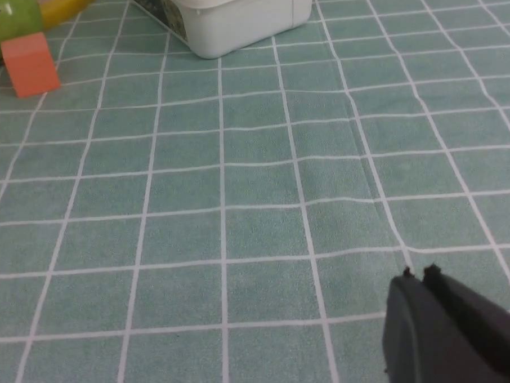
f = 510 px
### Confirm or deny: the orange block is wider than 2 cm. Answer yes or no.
Yes.

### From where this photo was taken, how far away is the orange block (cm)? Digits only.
39.3

